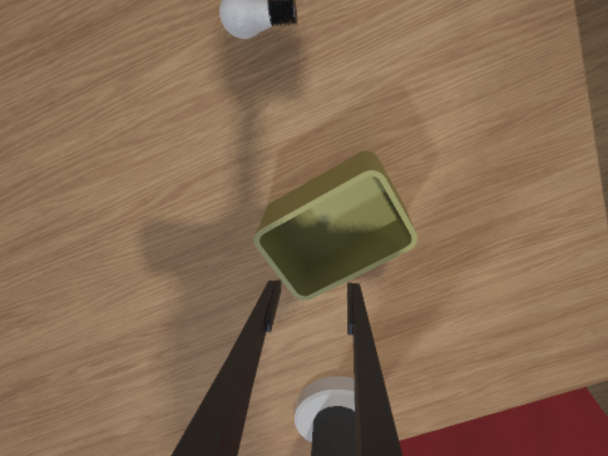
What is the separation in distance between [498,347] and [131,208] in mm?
371

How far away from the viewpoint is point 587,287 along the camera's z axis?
344 mm

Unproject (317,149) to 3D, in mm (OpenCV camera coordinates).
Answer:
(12, -62, 309)

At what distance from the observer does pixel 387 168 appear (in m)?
0.31

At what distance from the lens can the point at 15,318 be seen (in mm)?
408

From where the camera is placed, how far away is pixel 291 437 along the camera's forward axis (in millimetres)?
460

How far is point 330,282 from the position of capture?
0.30 metres

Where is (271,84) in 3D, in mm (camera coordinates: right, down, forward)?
(-23, -106, 291)

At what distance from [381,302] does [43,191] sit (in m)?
0.31

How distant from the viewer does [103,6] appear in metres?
0.28

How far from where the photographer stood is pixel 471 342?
15.03 inches

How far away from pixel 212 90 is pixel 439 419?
40.9cm

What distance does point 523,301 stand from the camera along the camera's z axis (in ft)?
1.17

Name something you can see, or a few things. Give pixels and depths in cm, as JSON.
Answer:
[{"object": "bin", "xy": [335, 227], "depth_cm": 33.5}, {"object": "bulb", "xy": [255, 13], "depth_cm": 24.9}]

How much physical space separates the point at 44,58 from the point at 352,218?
0.838 feet
